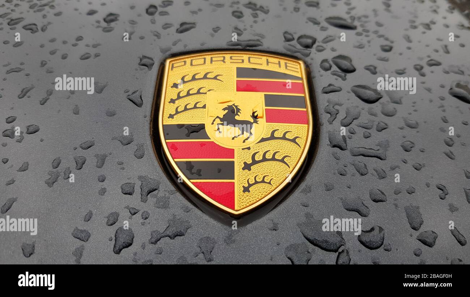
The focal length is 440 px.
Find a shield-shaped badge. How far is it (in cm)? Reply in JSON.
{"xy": [233, 124], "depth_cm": 14.7}
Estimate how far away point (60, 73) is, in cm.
16.7
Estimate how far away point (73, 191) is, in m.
0.139
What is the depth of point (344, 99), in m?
0.163
